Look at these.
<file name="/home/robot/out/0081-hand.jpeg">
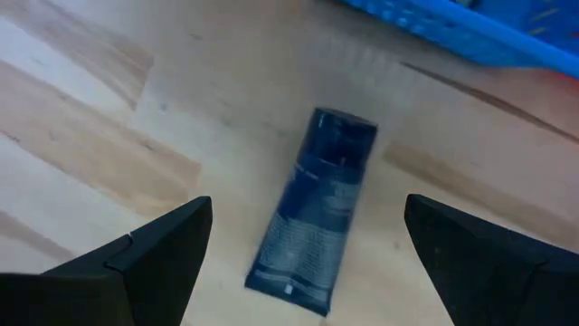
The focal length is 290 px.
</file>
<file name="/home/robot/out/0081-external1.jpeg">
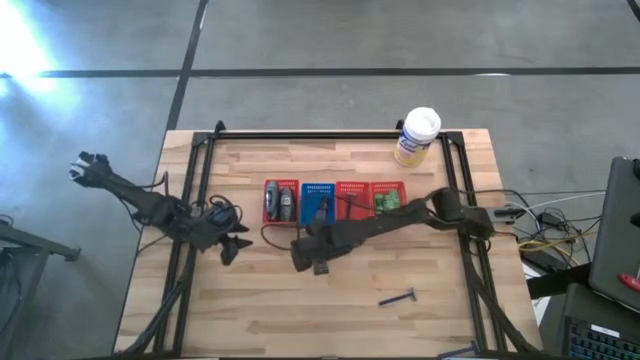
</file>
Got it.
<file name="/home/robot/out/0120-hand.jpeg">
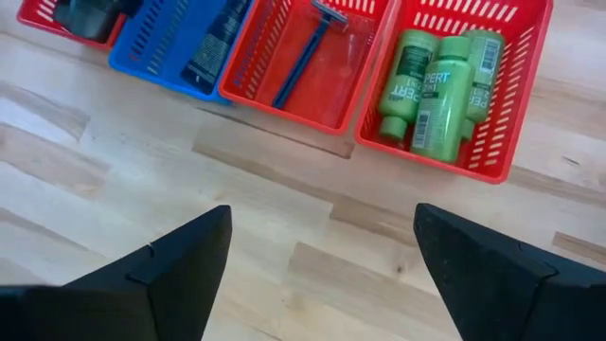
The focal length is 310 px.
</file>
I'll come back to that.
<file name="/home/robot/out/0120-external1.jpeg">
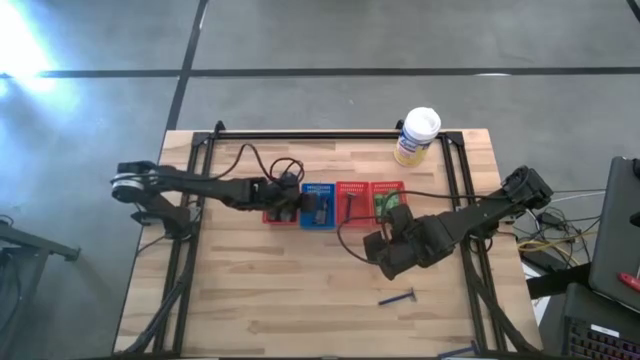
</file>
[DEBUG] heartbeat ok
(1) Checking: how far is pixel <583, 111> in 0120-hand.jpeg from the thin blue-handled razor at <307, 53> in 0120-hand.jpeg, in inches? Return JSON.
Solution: {"value_in": 10.1}
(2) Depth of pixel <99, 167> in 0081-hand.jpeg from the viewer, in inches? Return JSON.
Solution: {"value_in": 6.7}
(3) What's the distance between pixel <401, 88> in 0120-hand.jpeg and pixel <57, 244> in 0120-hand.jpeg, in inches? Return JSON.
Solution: {"value_in": 15.0}
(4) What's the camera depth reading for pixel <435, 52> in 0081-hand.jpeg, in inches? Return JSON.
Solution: {"value_in": 5.3}
